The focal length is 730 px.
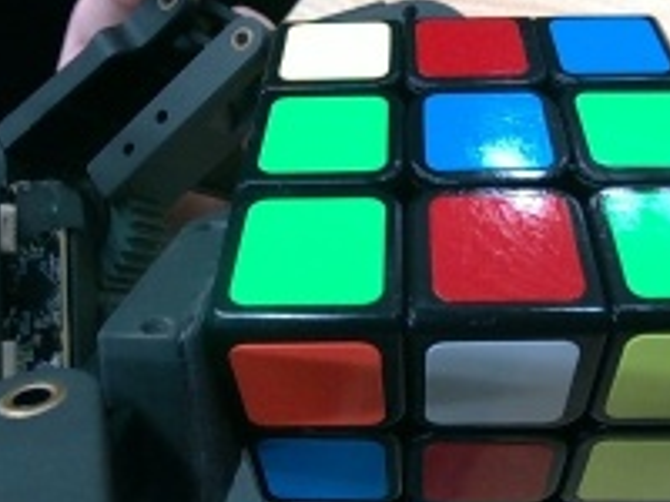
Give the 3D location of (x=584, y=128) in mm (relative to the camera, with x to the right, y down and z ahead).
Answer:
(29, -14, 83)

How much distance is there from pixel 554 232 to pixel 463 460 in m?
0.029

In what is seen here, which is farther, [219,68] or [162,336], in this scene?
[219,68]

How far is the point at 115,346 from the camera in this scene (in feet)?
0.231

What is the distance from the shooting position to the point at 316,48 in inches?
3.80

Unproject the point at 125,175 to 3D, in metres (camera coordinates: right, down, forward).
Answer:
(-0.042, -0.016, 0.154)

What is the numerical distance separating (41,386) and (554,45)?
7.2cm

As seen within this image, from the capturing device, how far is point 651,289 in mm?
67

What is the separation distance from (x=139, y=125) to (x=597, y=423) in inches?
4.49

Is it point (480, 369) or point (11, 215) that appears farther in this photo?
point (11, 215)

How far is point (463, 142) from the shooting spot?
0.271 ft

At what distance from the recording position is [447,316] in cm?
6.8

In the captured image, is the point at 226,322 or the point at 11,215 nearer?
the point at 226,322

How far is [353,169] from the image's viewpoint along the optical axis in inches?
3.19

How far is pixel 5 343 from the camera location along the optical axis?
0.148 metres

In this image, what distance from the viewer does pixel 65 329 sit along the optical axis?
147mm

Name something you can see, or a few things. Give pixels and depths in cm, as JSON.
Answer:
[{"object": "puzzle cube", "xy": [494, 262], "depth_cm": 7.1}]

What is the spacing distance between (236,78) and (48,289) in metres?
0.056
